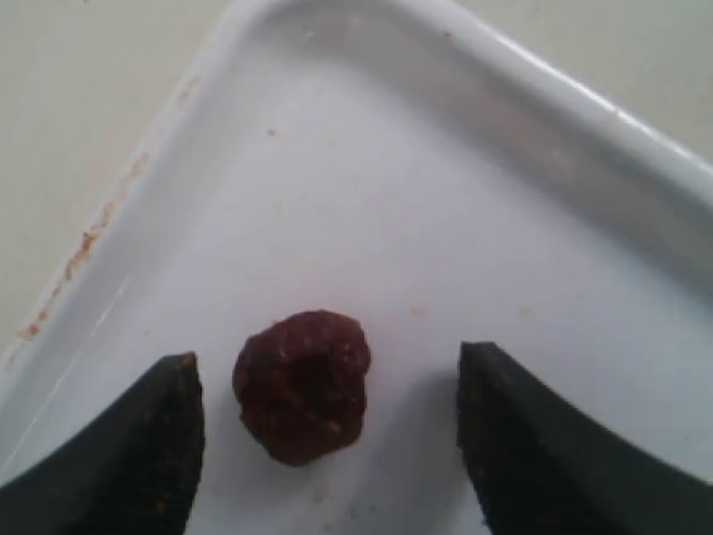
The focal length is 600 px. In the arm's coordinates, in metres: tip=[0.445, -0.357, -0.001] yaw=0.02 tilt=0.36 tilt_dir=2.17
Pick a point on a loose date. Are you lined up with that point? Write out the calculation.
Loose date: at (301, 387)
Going straight down, the gripper lands at: (328, 394)
Offset right in the picture ≈ -0.005 m
Offset up in the picture ≈ 0.003 m
Picture right, in the arm's axes = (cos(yaw), sin(yaw)) = (cos(0.02), sin(0.02)) = (1.000, 0.020)
Picture up, in the arm's axes = (-sin(yaw), cos(yaw)) = (-0.020, 1.000)
Move = offset right * picture right + offset up * picture up = -0.005 * (1.000, 0.020) + 0.003 * (-0.020, 1.000) = (-0.005, 0.003) m
Goal = tip + move = (0.445, -0.357) + (-0.005, 0.003) = (0.440, -0.354) m
Length of the move = sqrt((-0.005)^2 + 0.003^2) = 0.006 m
Lined up (within 0.02 m)? 0.006 < 0.02, so yes
